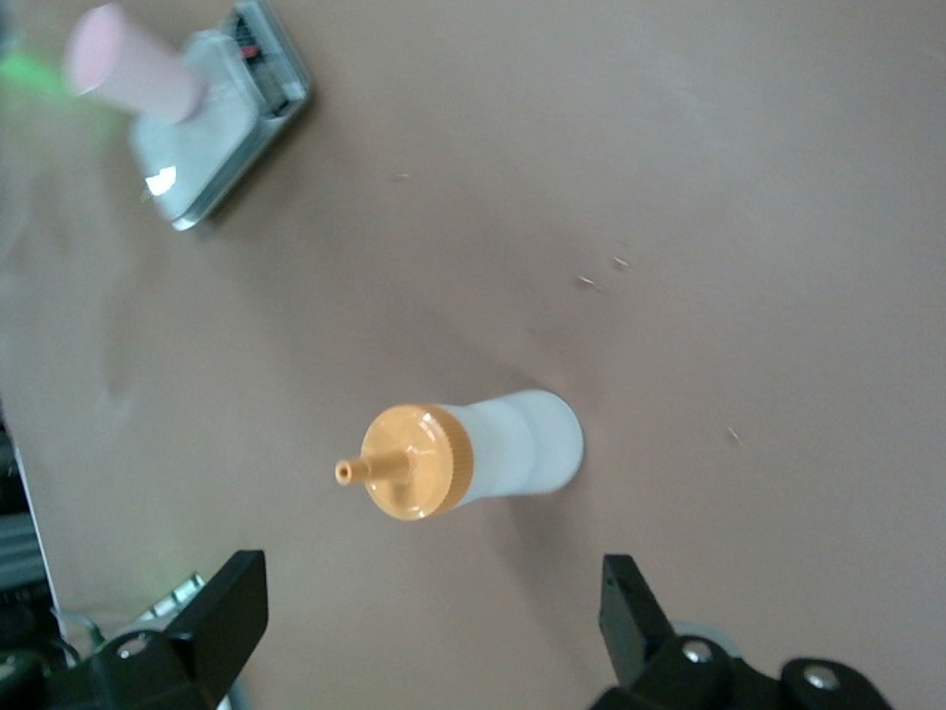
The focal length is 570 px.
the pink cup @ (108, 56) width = 7cm
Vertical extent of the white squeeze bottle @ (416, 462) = 19cm
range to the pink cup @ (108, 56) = 49cm
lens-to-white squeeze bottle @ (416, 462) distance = 26cm
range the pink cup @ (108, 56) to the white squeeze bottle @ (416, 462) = 48cm
